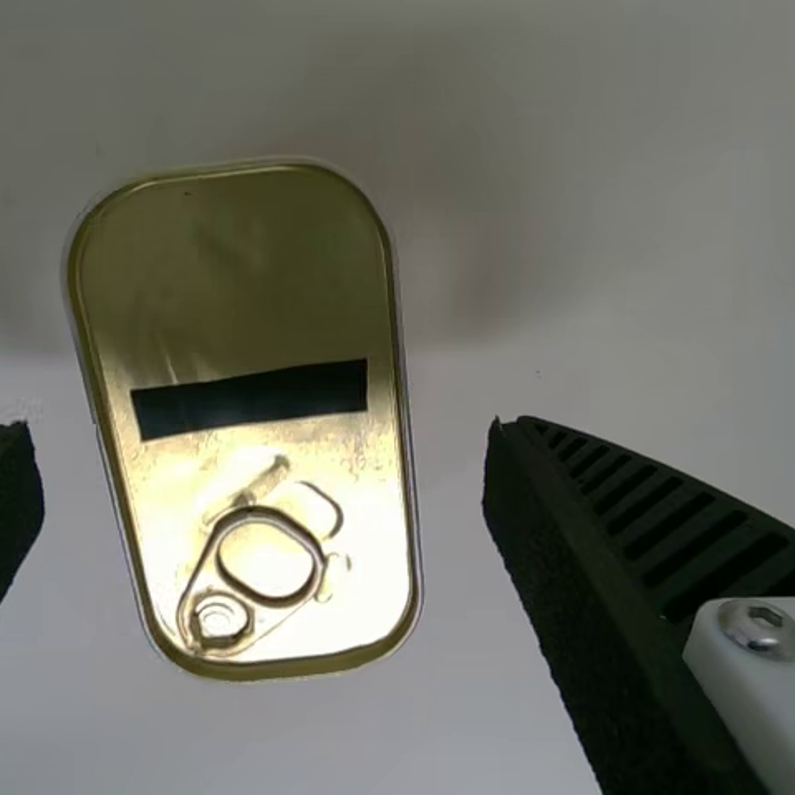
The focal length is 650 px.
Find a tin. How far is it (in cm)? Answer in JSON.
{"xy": [250, 298], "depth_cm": 11.4}
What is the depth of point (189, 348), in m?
0.12
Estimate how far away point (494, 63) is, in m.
0.15
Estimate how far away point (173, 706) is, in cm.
19.4
